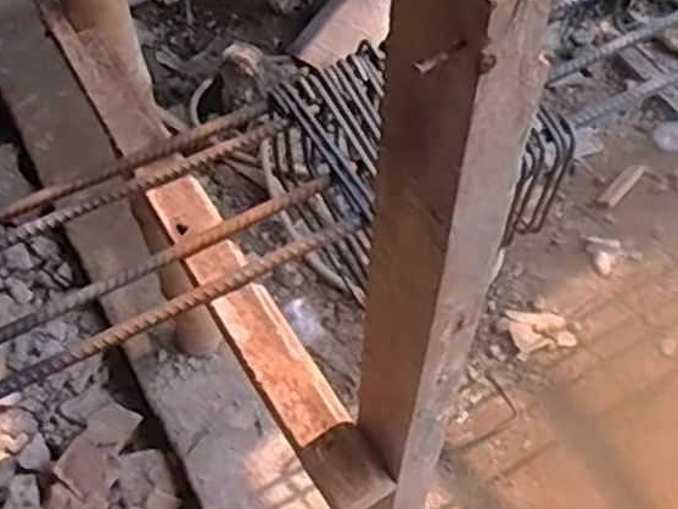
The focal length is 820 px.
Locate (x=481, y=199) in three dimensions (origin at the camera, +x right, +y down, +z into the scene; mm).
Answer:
(65, -25, 375)

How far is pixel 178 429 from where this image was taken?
59.94 inches

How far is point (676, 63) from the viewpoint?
2103 millimetres

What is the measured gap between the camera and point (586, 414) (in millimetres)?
1566

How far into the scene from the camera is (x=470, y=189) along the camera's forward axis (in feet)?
1.183

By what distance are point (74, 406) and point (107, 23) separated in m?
0.928

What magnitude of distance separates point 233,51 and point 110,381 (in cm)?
98.8

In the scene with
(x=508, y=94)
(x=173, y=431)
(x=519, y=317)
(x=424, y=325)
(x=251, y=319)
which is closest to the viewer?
(x=508, y=94)

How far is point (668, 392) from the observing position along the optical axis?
1586mm

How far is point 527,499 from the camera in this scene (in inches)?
58.28

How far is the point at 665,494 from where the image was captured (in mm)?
1456

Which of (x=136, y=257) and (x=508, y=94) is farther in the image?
(x=136, y=257)

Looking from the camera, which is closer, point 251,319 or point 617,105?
point 251,319

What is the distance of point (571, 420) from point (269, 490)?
0.576 meters

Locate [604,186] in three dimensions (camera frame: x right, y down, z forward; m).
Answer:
(0.615, -0.157, 1.909)

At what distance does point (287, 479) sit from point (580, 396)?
0.578 m

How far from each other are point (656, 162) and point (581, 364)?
2.022 feet

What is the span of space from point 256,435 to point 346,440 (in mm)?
921

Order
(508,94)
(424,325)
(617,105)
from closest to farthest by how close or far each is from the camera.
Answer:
(508,94) < (424,325) < (617,105)

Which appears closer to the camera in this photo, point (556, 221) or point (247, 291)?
point (247, 291)

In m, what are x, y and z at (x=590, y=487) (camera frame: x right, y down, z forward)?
(0.447, 0.413, 1.481)

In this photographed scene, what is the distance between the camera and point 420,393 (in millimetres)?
525

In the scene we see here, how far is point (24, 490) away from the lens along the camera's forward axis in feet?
4.955
